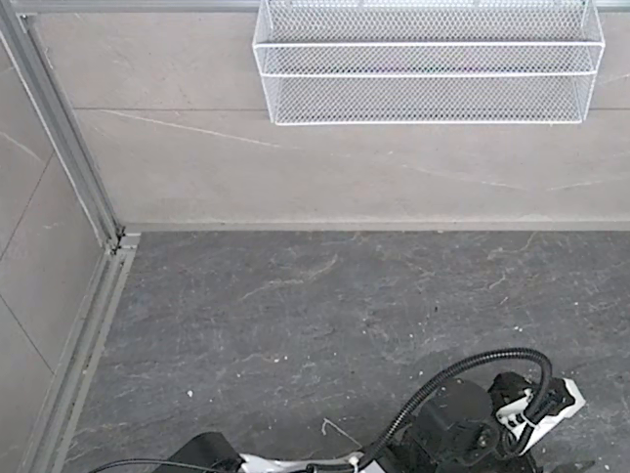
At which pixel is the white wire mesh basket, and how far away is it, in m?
(313, 70), 0.959 m
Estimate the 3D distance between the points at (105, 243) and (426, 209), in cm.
57.4
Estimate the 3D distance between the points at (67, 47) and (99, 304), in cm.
40.9
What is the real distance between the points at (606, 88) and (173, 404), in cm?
77.9
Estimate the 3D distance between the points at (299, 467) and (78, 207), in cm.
83.7
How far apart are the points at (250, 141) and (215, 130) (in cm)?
5.6
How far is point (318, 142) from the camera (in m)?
1.137
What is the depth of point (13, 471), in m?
0.998
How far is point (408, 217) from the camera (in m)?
1.263
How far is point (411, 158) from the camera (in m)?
1.164
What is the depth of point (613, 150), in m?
1.146
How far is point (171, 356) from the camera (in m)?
1.071
